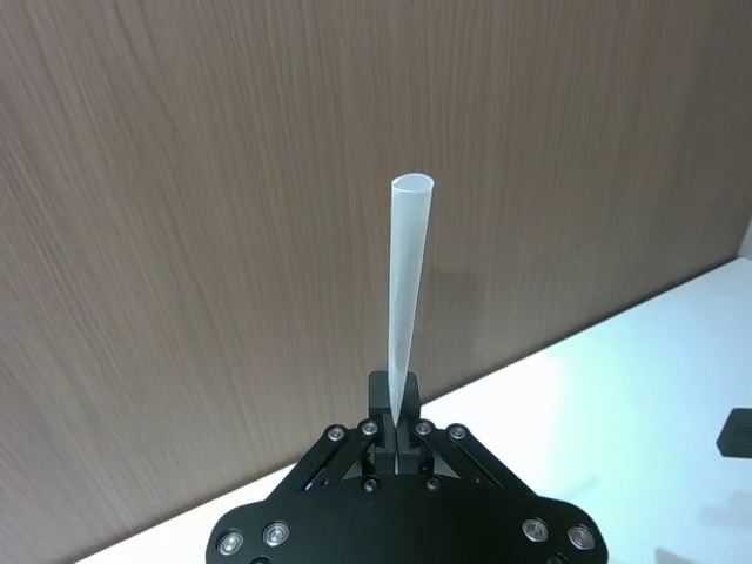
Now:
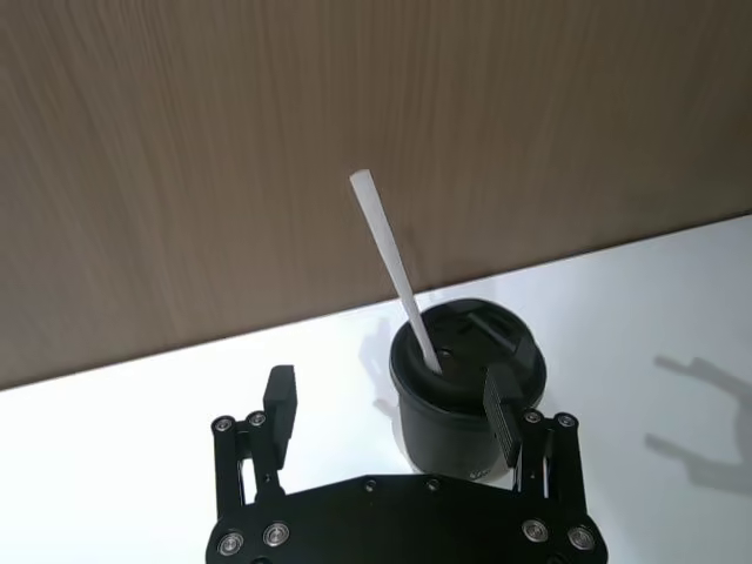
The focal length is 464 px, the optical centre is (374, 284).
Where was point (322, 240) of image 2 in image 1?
[280, 395]
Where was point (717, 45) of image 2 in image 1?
[637, 152]
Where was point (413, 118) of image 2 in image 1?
[355, 270]
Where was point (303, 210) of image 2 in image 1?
[256, 373]
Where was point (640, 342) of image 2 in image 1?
[617, 450]
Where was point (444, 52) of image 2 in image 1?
[377, 209]
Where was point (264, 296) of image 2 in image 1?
[228, 458]
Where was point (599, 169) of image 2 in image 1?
[550, 274]
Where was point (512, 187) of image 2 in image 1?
[467, 307]
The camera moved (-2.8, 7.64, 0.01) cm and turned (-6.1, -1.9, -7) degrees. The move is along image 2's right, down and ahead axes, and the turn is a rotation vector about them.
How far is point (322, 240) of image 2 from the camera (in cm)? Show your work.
Same point in image 1: (280, 395)
Lens distortion: small
With the camera's turn undone = (280, 395) rotated by (6.1, 1.9, 7) degrees = (288, 332)
Disparity in y = 332 − 240 = 92 px
Pixels from centre = 332 − 284 = 48 px
Depth = (focal length × move down − pixels from centre × move ahead) / disparity = (464 × 7.64 − 48 × 0.01) / 92 = (3544.96 − 0.48) / 92 = 3544.48 / 92 = 38.5 cm
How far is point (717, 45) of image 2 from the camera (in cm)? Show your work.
Same point in image 1: (637, 152)
Lens distortion: small
With the camera's turn undone = (637, 152) rotated by (6.1, 1.9, 7) degrees = (685, 130)
Disparity in y = 130 − 45 = 85 px
Pixels from centre = 130 − 284 = -154 px
Depth = (focal length × move down − pixels from centre × move ahead) / disparity = (464 × 7.64 − (-154) × 0.01) / 85 = (3544.96 − (-1.54)) / 85 = 3546.5 / 85 = 41.7 cm
